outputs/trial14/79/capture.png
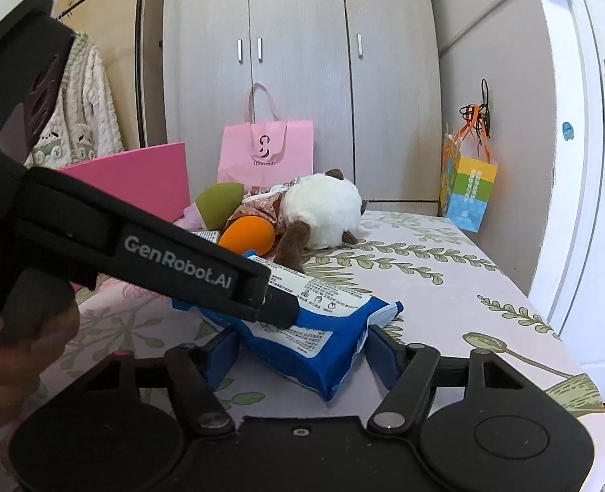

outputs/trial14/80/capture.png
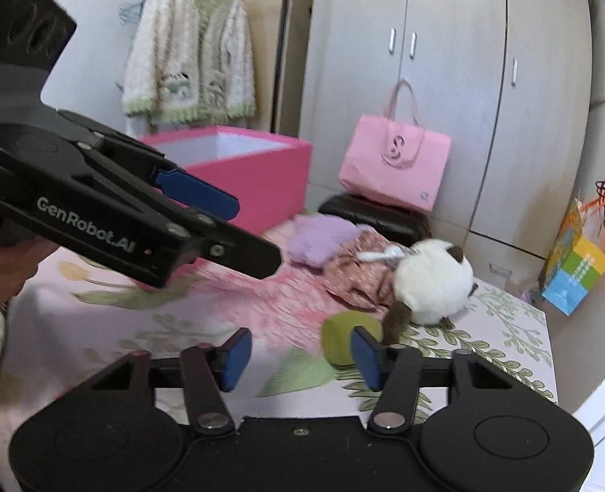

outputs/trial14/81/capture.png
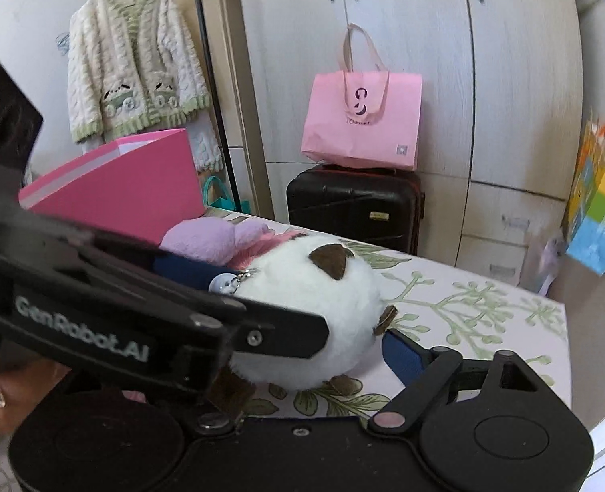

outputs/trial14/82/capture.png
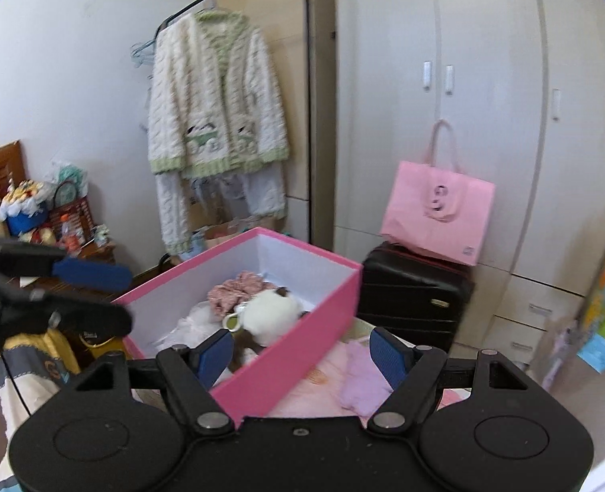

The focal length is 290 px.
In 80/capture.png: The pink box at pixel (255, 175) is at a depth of 332 millimeters.
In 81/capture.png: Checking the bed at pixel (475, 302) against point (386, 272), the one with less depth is the bed at pixel (475, 302).
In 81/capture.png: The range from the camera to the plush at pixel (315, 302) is 116 millimeters.
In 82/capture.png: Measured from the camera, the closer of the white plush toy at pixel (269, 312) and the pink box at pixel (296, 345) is the pink box.
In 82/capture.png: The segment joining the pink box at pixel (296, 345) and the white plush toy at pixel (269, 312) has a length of 67 millimeters.
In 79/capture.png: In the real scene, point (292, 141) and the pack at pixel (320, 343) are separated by 887 millimeters, point to point.
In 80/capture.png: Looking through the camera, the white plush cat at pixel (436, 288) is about 233 millimeters away.
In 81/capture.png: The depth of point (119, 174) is 245 millimeters.
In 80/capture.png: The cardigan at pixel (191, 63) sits 906 millimeters from the camera.
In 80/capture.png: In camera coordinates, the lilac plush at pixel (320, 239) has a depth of 324 millimeters.
